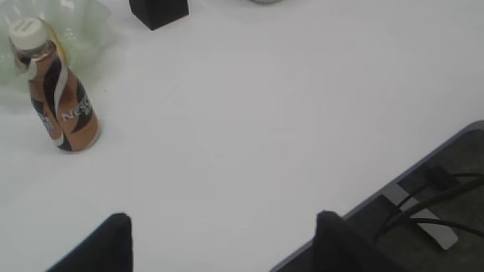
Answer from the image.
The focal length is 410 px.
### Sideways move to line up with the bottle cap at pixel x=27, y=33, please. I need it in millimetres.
Left by 180 mm

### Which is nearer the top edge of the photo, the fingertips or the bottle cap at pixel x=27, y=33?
The bottle cap at pixel x=27, y=33

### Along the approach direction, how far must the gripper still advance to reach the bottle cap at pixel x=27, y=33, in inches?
11.7 in

